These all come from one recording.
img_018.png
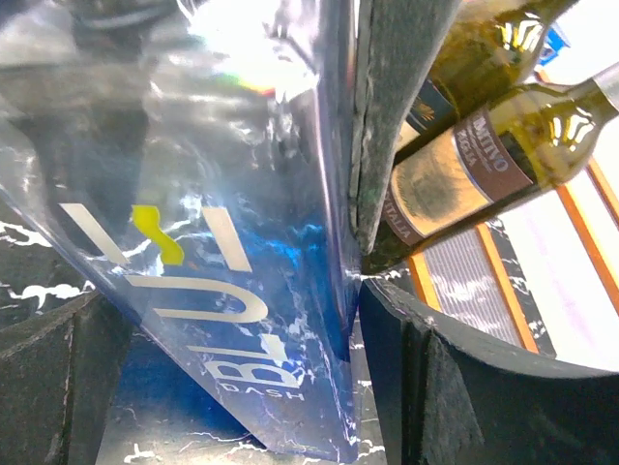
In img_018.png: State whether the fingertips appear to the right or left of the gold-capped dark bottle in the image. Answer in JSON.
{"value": "left"}

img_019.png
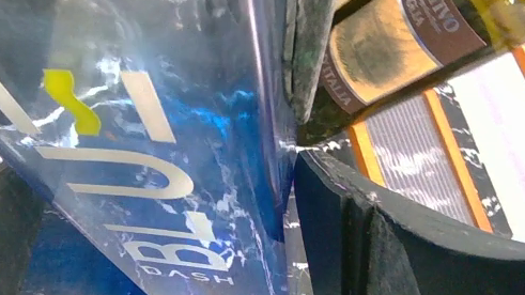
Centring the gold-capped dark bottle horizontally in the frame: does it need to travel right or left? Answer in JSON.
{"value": "left"}

